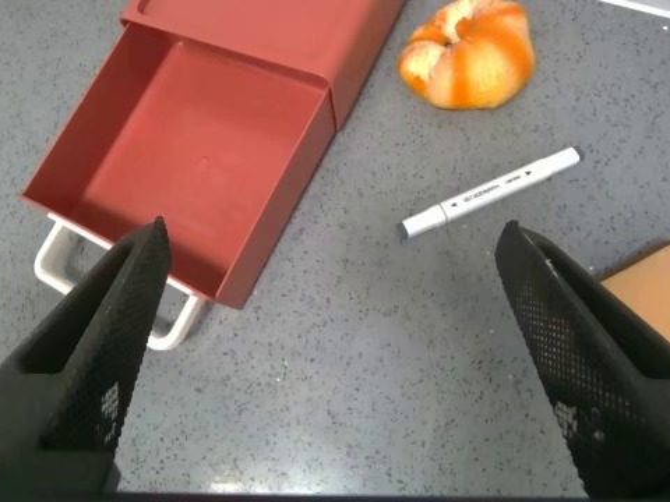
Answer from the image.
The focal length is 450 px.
What is the true 3D distance from point [512, 331] to point [532, 294]?
[A] 24 cm
[B] 6 cm
[C] 12 cm
[D] 3 cm
A
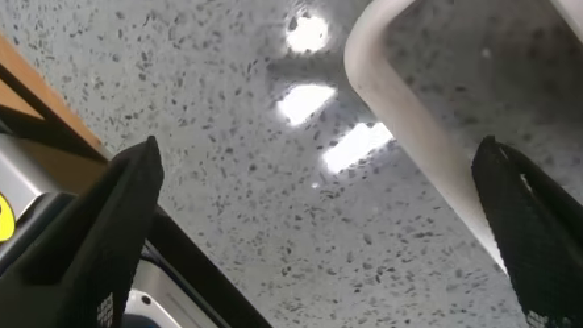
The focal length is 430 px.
What is the true 3D distance from point [152, 214] to point [275, 153]?
[A] 5 cm
[B] 7 cm
B
